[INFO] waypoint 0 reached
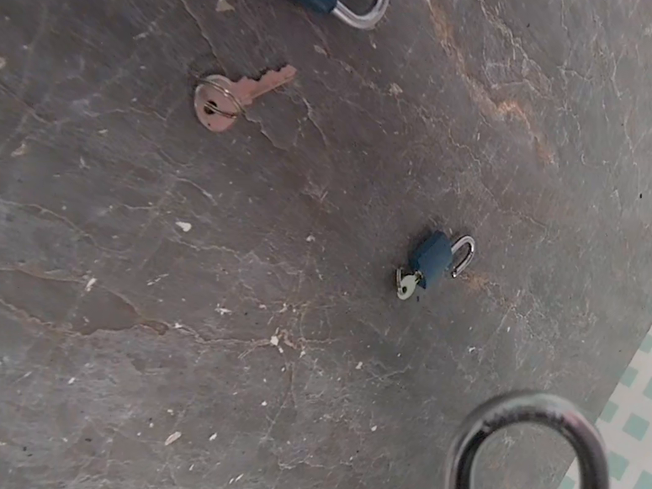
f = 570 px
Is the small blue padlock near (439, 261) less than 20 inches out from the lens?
yes

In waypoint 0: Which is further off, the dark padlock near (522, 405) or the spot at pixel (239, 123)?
the spot at pixel (239, 123)

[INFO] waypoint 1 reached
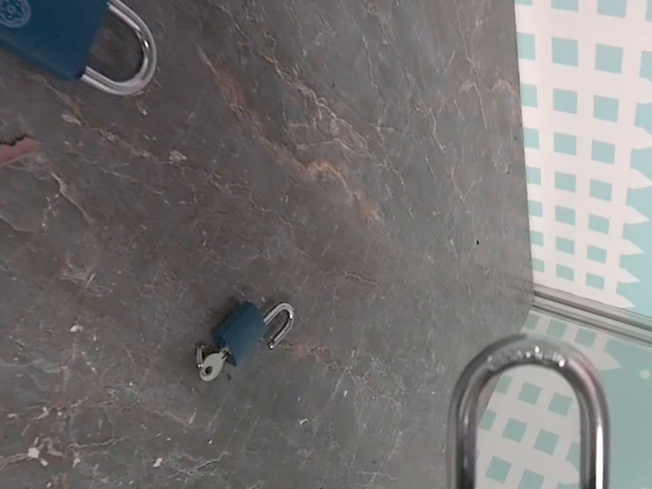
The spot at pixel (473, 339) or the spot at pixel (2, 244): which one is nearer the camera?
the spot at pixel (2, 244)

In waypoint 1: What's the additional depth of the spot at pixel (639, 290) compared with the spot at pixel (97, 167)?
19.0 inches

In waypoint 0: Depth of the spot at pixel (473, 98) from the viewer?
12.6 inches

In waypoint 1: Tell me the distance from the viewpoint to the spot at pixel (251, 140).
12.7 inches

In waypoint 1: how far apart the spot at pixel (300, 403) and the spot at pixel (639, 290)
23.1 inches

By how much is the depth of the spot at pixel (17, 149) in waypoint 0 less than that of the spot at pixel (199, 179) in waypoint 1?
3.8 inches

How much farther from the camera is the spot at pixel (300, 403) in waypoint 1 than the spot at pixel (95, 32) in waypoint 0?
8.0 inches

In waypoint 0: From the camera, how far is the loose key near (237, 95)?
9.2 inches

